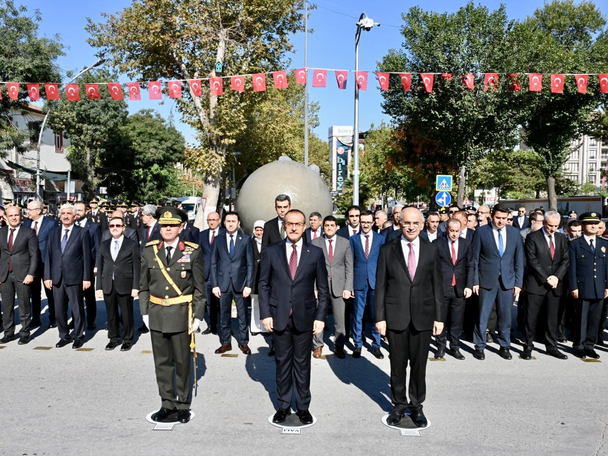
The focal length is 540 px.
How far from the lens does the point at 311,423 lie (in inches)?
193

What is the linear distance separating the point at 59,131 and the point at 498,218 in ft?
117

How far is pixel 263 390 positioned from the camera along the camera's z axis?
5.82 m

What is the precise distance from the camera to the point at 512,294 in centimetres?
753

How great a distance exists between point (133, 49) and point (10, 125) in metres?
8.15

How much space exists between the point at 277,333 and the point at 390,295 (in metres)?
1.11

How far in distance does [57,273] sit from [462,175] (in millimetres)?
23934

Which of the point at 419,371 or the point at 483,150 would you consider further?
the point at 483,150

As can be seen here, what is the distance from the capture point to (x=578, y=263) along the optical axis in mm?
7578

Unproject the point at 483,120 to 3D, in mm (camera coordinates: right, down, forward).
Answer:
(8158, -4886, 24537)

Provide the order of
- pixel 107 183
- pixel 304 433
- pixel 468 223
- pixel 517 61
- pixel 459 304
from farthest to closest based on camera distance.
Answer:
1. pixel 107 183
2. pixel 517 61
3. pixel 468 223
4. pixel 459 304
5. pixel 304 433

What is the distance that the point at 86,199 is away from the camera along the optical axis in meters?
37.7

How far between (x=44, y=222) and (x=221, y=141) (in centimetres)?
1457

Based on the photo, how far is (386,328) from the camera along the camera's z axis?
508 cm

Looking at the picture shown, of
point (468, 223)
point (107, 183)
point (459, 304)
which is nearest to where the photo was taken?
point (459, 304)

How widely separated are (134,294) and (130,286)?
56 cm

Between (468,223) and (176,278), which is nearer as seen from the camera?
(176,278)

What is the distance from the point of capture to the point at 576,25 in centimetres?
3690

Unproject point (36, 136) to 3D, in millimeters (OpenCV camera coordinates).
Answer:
(-17348, -5938, 34457)

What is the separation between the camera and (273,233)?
780cm

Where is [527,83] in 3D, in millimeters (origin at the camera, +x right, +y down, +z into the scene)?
(10110, -6530, 24566)

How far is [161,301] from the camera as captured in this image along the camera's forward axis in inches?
195

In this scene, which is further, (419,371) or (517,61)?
(517,61)
